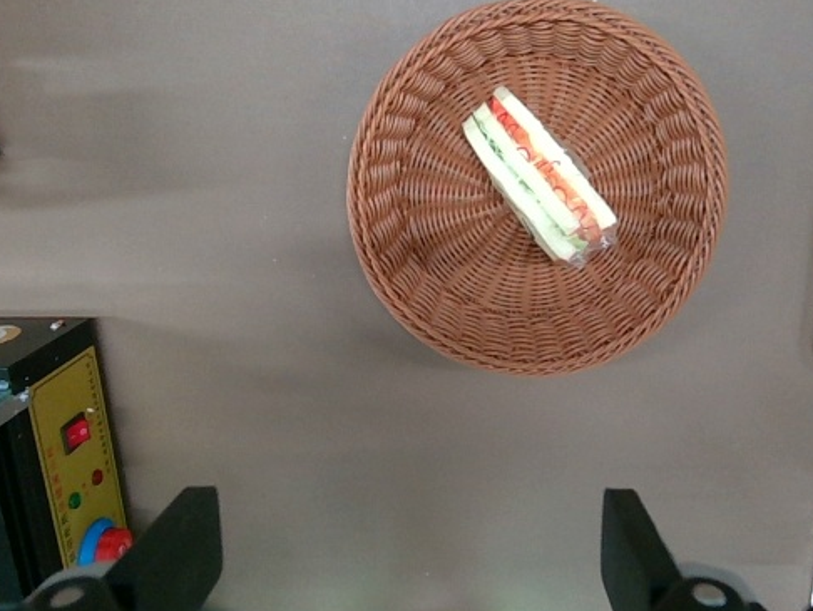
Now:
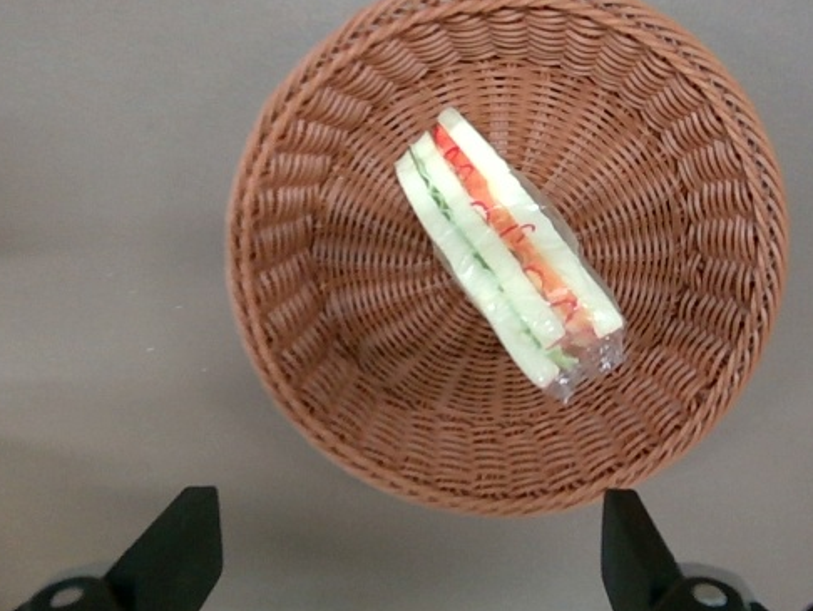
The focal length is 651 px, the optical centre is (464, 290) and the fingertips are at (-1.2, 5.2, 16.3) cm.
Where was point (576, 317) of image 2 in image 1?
[587, 216]
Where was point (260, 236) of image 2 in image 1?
[370, 172]
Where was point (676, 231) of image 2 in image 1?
[654, 176]
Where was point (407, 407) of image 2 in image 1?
[461, 302]
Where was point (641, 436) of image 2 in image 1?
[628, 319]
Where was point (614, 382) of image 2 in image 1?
[610, 285]
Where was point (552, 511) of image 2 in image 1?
[564, 372]
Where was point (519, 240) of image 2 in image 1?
[549, 171]
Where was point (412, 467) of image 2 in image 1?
[467, 341]
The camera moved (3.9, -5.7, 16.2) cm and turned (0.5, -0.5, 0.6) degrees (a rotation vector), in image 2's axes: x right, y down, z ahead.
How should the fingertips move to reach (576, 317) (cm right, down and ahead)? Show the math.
Same point in image 1: (587, 216)
Lens distortion: small
Corrected for the turn = (587, 216) rotated by (-0.5, 0.5, -0.6) degrees = (592, 220)
Shift in y = 220 - 317 = -97 px
Pixels from centre = 220 - 290 = -70 px
Depth = (focal length × move down - pixels from centre × move ahead) / shift = (651 × (-5.7) - (-70) × 16.2) / (-97) = (-3710.7 - (-1134)) / (-97) = -2576.7 / (-97) = 26.6 cm
Right of the camera = (x - centre x) × depth / focal length = (576 - 464) × 26.6 / 651 = 4.6 cm
Down from the camera = (y - centre y) × depth / focal length = (317 - 290) × 26.6 / 651 = 1.1 cm
From the fingertips = (right, down, depth) - fingertips = (4.6, 1.1, 26.6) - (-1.2, 5.2, 16.3) = (5.8, -4.1, 10.3) cm
Between the fingers? no
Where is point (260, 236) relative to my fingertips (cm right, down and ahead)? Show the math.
Same point in image 1: (370, 172)
Lens distortion: small
Corrected for the turn = (370, 172) rotated by (-0.5, 0.5, -0.6) degrees = (375, 179)
Shift in x = 375 - 260 = 115 px
Pixels from centre = 375 - 464 = -89 px
Depth = (focal length × move right - pixels from centre × move ahead) / shift = (651 × 3.9 - (-89) × 16.2) / 115 = (2538.9 - (-1441.8)) / 115 = 3980.7 / 115 = 34.6 cm
Right of the camera = (x - centre x) × depth / focal length = (260 - 464) × 34.6 / 651 = -10.8 cm
Down from the camera = (y - centre y) × depth / focal length = (236 - 290) × 34.6 / 651 = -2.9 cm
From the fingertips = (right, down, depth) - fingertips = (-10.8, -2.9, 34.6) - (-1.2, 5.2, 16.3) = (-9.6, -8.1, 18.3) cm
Between the fingers? no
